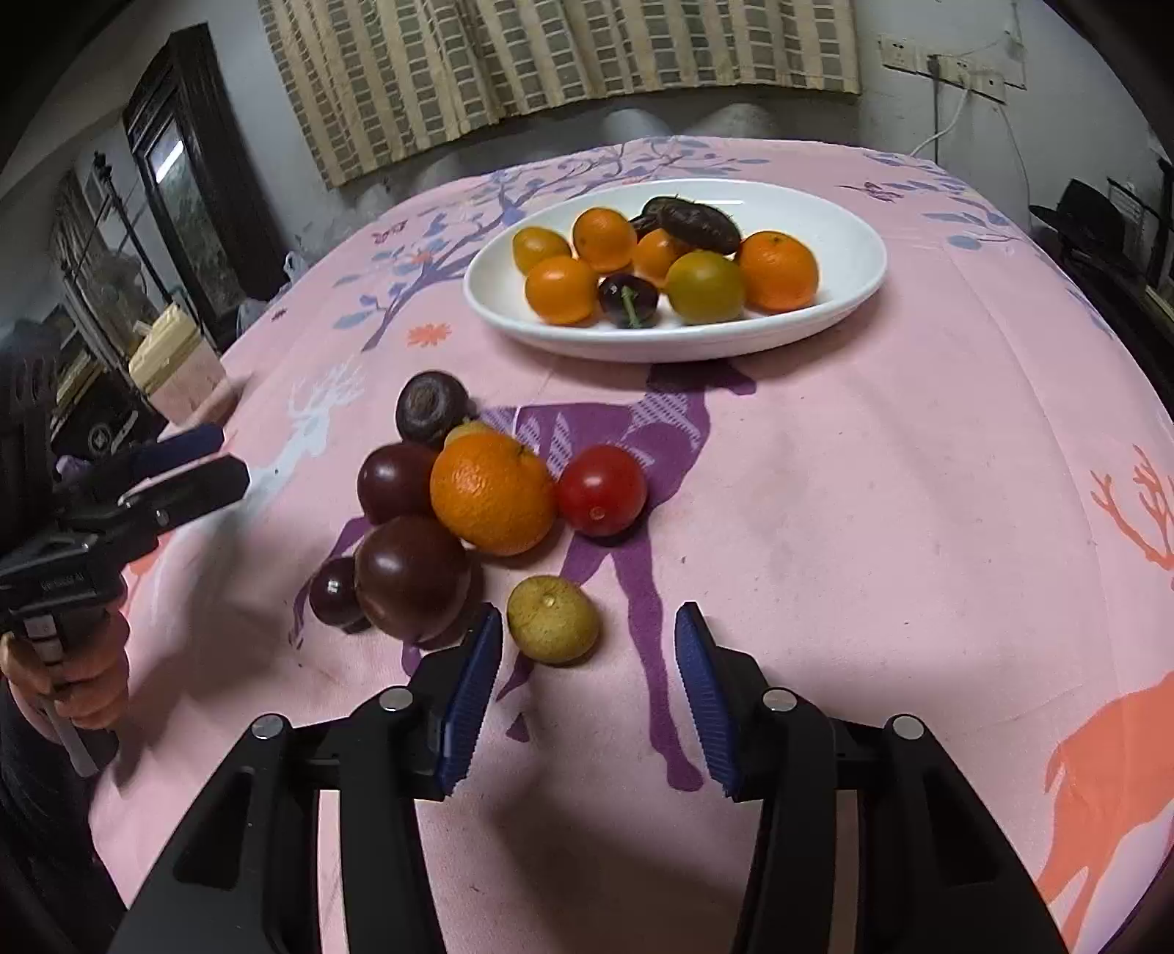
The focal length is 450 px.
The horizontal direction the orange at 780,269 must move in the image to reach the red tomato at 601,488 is left.
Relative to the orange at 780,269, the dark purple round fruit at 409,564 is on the left in the image.
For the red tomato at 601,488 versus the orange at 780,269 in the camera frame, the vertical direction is down.
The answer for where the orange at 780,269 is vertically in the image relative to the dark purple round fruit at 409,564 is up.
